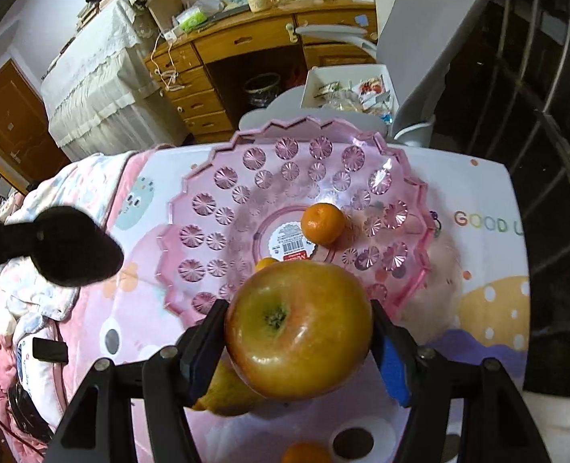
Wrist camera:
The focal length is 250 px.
Q: Estimate the camera's range to the spot at x=133, y=250. No need to be exact.
A: 349 mm
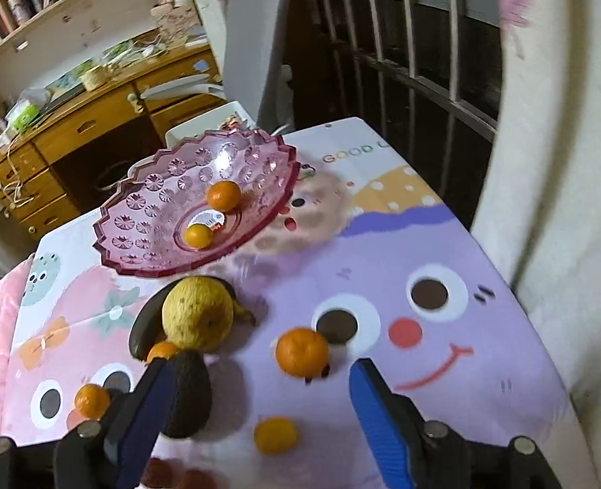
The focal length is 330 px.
Q: Estimate the camera's range to the spot at x=66, y=263. No need to be exact.
A: 442 mm
